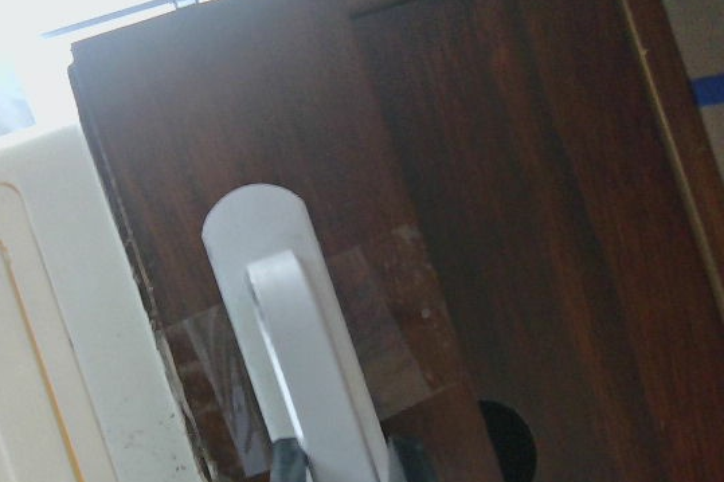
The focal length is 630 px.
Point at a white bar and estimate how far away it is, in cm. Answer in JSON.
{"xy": [308, 388], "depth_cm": 14.8}
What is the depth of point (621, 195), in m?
0.22
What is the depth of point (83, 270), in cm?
21.4
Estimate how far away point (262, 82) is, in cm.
17.9
